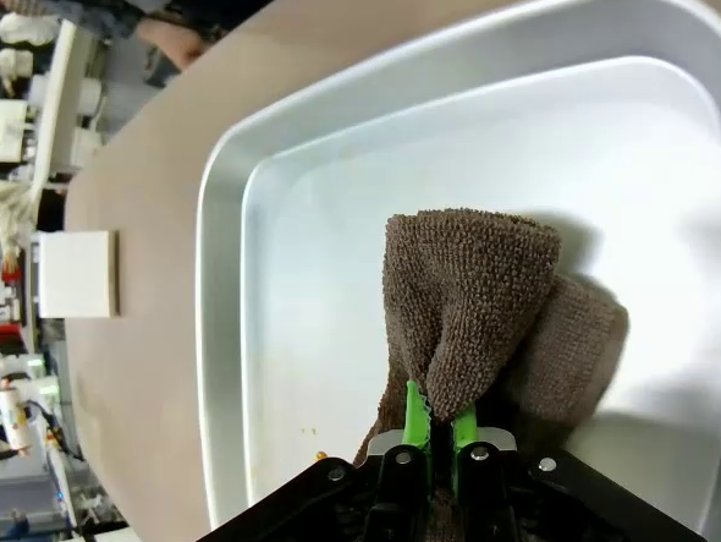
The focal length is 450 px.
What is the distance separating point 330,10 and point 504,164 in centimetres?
14.5

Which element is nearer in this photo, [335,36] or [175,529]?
[335,36]

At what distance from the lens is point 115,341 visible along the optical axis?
499 mm

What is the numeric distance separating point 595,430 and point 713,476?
4.7cm

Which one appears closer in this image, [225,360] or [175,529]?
[225,360]

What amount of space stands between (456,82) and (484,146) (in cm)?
2.8

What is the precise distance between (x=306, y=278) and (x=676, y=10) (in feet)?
0.68

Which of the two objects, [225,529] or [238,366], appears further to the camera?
[238,366]

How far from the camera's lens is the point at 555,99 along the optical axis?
5.54 inches

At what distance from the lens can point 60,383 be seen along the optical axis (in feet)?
5.81

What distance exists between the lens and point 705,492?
0.10 m

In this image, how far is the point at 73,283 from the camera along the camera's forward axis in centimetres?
45.6

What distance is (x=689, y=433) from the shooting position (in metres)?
0.11

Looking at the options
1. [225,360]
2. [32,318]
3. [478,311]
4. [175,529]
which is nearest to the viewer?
[478,311]

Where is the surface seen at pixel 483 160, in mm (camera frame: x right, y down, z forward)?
(47, -42, 162)

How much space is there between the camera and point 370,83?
177 millimetres

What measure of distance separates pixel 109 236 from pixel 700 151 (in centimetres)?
55.3

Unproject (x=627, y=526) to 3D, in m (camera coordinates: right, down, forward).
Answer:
(0.050, 0.048, 0.063)

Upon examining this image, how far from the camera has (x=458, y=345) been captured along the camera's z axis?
11.2cm

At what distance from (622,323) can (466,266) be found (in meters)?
0.06

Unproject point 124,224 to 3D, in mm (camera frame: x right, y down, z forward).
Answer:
(-274, -55, 467)

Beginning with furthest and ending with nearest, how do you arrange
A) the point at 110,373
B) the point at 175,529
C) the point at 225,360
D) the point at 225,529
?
the point at 110,373 > the point at 175,529 > the point at 225,360 > the point at 225,529

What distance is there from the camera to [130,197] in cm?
45.4
